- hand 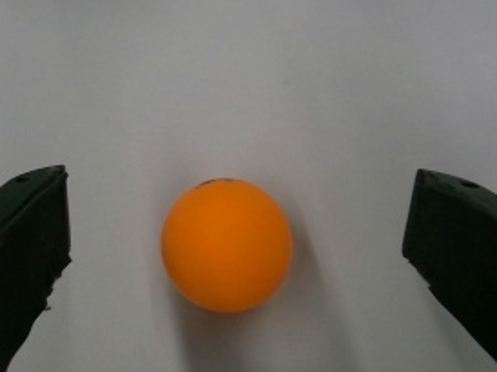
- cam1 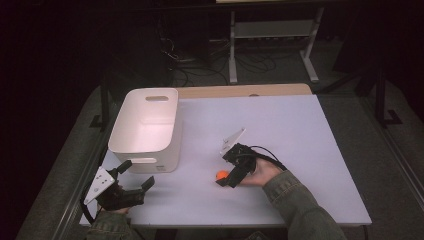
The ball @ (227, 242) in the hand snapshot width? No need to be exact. 39 millimeters
